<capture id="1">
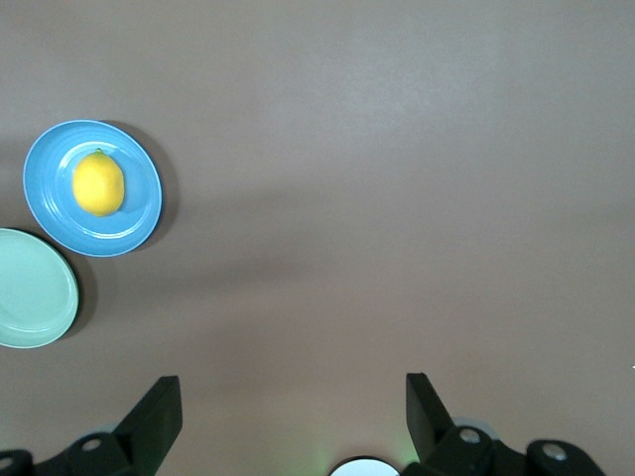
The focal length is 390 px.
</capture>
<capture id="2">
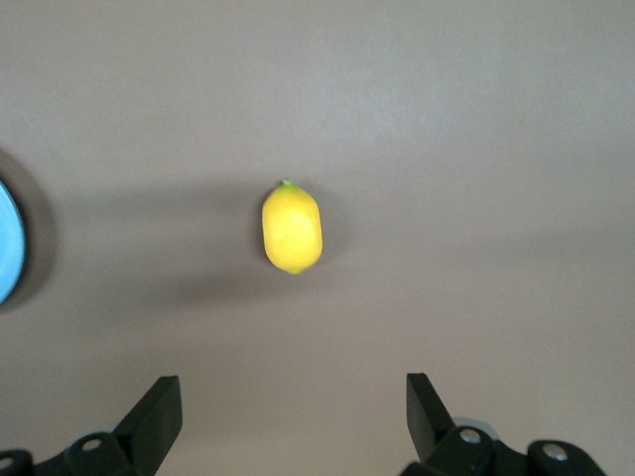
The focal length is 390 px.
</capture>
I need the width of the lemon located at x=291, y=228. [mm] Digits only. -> 57
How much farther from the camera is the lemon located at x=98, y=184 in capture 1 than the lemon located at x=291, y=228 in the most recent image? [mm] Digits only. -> 149
